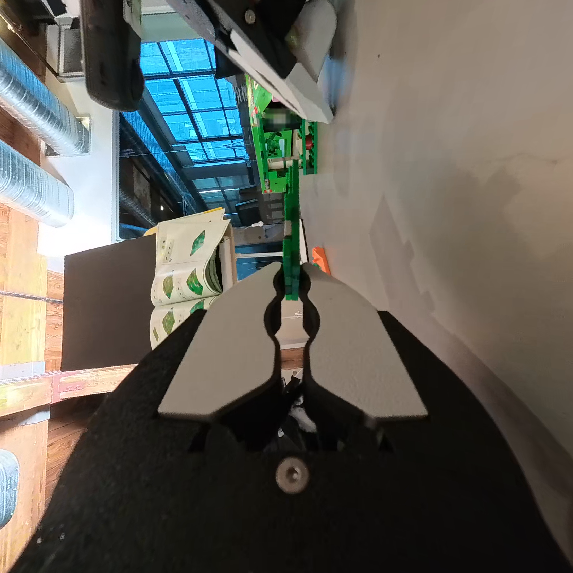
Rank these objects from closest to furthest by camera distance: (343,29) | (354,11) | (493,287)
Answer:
(493,287)
(354,11)
(343,29)

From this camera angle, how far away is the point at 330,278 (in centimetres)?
11.3

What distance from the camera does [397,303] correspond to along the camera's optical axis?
144 mm

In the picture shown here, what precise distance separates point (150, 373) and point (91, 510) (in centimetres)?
3.0

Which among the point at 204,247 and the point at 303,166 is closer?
the point at 303,166

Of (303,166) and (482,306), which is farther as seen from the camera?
(303,166)

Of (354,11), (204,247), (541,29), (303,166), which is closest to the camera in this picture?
(541,29)

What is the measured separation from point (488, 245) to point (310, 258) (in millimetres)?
409

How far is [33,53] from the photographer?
299.8 centimetres

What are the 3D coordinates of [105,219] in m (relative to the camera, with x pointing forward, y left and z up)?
(2.911, 1.911, 0.709)

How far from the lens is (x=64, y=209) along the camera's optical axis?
2.755 meters

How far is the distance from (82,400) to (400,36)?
4.516 m

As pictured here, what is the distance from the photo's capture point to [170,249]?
0.608 meters

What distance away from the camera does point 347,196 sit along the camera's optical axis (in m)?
0.214

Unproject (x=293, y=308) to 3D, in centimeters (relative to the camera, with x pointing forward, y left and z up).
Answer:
(383.8, -10.3, -30.2)

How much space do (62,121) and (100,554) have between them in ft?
12.606

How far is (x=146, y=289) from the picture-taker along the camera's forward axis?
0.614 m

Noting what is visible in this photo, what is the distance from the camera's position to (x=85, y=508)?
0.049m

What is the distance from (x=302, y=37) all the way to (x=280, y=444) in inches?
21.99

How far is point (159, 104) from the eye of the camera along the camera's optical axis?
4.846 m

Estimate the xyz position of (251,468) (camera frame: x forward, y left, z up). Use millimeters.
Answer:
(51, 6, -33)

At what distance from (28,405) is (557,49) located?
10.516 feet

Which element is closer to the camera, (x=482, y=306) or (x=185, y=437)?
(x=185, y=437)
